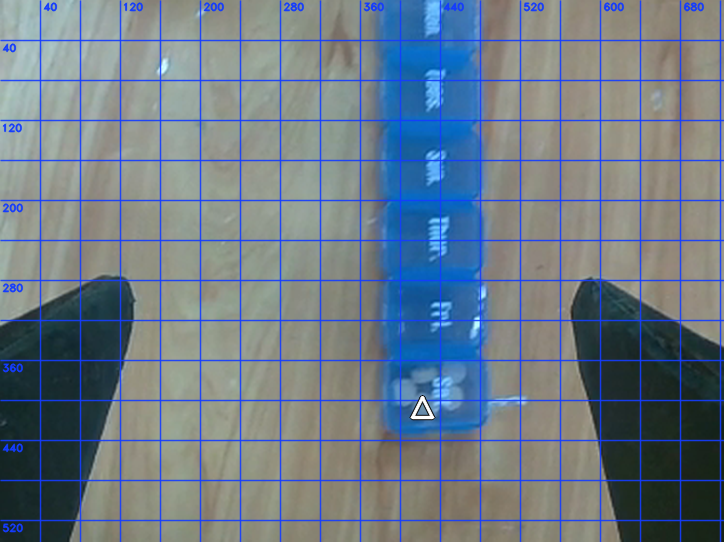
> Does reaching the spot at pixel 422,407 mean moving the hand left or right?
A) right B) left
A
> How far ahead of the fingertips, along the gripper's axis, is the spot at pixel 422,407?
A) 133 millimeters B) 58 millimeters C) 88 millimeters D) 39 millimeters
D
